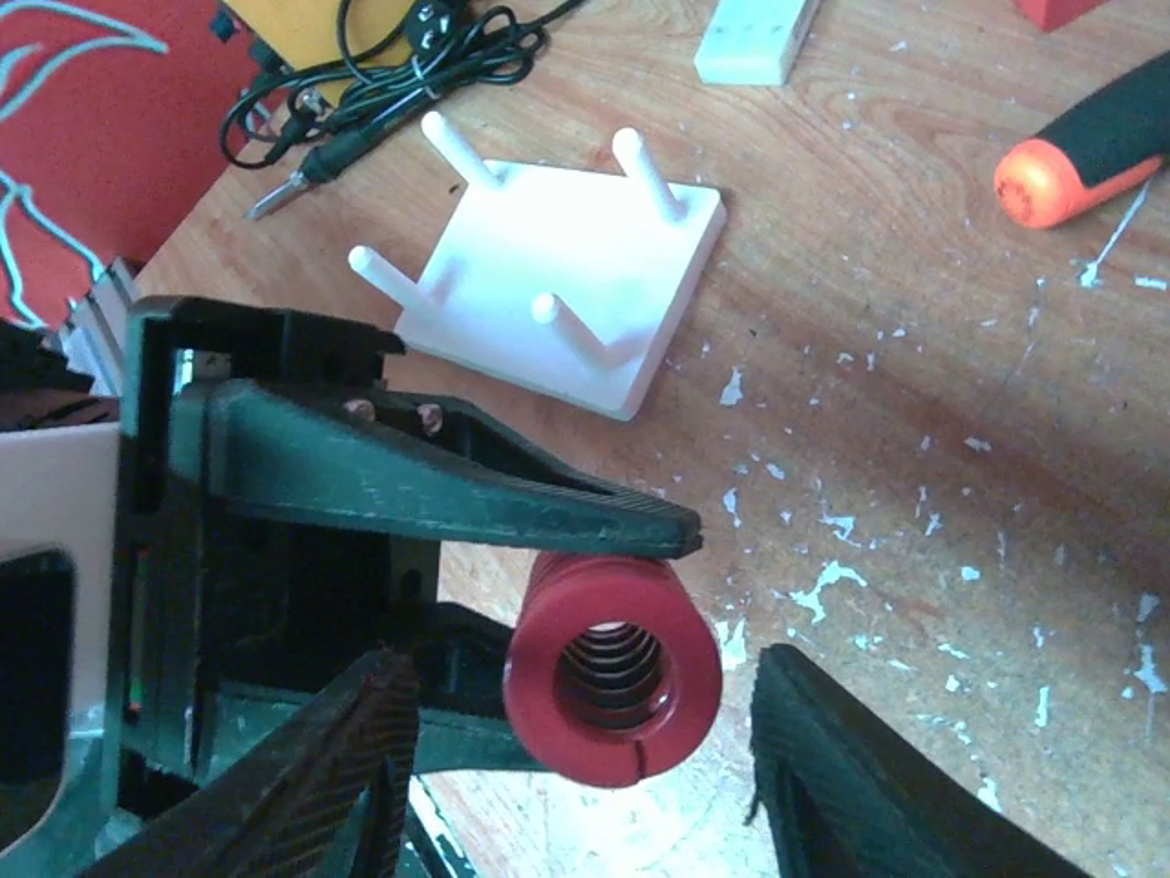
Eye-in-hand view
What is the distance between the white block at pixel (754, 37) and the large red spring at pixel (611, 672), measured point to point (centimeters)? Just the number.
36

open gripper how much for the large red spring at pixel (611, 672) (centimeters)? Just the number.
3

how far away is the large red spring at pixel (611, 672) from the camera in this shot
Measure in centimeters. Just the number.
11

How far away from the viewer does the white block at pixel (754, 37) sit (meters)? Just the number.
0.36

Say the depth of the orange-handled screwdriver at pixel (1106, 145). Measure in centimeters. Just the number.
25

